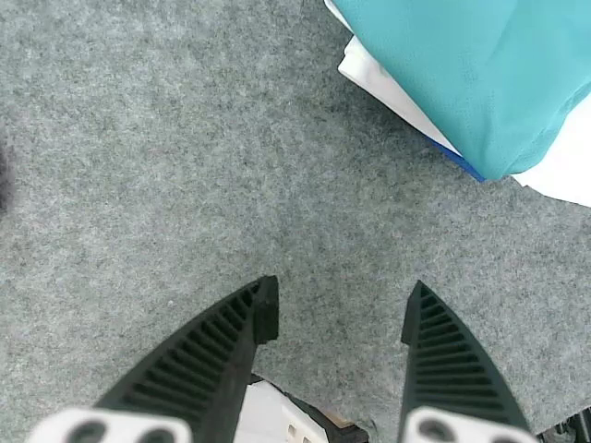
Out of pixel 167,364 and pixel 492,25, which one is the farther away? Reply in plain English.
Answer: The more distant is pixel 492,25.
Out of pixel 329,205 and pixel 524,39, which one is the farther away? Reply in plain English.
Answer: The more distant is pixel 329,205.
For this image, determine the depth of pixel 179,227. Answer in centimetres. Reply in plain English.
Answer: That's 22.8cm.
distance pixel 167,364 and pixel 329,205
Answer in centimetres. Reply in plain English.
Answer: Looks like 15.6cm.
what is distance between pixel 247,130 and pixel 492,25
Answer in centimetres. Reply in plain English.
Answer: 12.5cm or so.
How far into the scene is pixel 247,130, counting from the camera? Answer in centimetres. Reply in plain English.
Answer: 22.7cm.
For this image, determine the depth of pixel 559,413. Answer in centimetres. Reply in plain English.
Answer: I'd estimate 24.9cm.
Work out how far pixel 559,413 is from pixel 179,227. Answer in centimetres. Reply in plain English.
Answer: 24.8cm or so.
